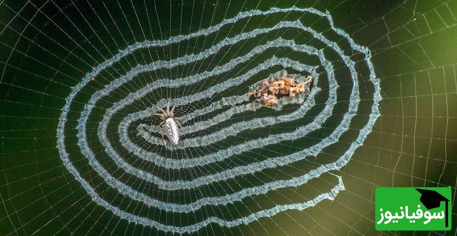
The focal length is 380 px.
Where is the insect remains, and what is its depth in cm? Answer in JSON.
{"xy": [279, 89], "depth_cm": 7.8}
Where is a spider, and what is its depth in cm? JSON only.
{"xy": [168, 123], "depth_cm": 7.9}
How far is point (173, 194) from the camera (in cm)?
8.5
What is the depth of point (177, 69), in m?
0.081
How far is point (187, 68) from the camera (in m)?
0.081
